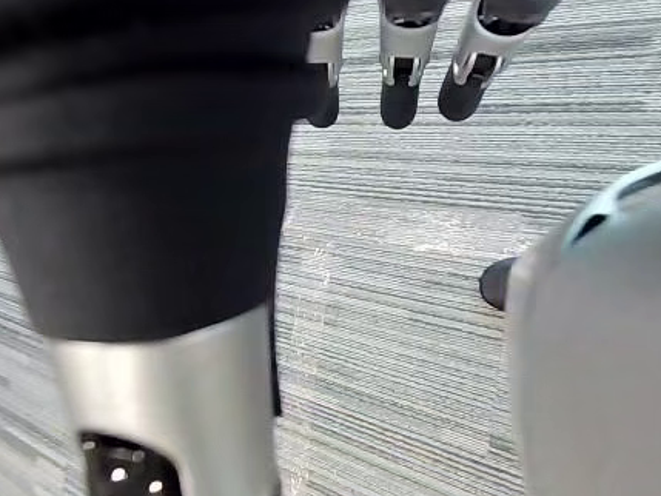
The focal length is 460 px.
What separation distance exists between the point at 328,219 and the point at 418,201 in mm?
136

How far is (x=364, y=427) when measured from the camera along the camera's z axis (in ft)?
2.049

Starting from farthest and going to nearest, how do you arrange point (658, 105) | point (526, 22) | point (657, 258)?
point (658, 105) > point (657, 258) > point (526, 22)

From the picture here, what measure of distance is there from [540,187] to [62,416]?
3.272ft

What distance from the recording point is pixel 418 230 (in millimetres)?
601

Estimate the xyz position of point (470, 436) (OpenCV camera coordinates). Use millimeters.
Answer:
(165, 222, 556)

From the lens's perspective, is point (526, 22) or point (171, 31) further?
point (526, 22)

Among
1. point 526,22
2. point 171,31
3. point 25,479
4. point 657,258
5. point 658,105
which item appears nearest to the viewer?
point 171,31

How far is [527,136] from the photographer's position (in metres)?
0.542

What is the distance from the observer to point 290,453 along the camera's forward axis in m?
0.680

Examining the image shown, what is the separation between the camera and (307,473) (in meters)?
0.664

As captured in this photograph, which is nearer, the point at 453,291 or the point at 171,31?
the point at 171,31

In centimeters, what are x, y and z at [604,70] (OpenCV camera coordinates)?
(30.3, -19.7, 50.6)

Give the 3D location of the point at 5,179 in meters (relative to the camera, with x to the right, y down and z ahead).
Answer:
(-0.032, -0.007, 0.045)

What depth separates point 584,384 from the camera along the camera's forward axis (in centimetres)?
16.6

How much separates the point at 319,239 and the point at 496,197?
0.252 meters

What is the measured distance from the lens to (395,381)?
0.606 m

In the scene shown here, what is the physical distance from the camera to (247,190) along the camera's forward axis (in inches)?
2.00

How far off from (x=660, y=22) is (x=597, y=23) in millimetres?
60

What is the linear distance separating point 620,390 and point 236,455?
146 mm

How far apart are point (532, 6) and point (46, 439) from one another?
1186 millimetres

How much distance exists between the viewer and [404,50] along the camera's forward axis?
0.143m

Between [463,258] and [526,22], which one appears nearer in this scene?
[526,22]
